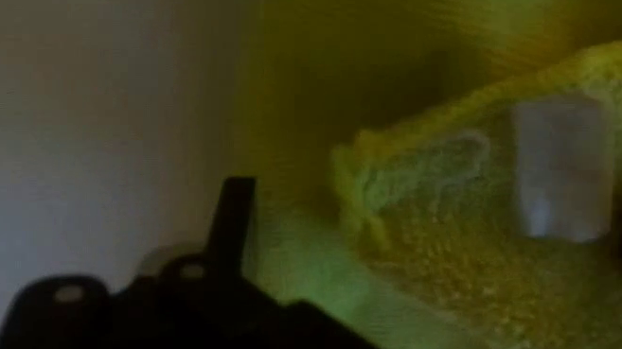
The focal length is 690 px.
Tell me how wide the whitish tag at (561, 168) is.

2.0 centimeters

Depth to the whitish tag at (561, 168), please.

14.8 centimeters

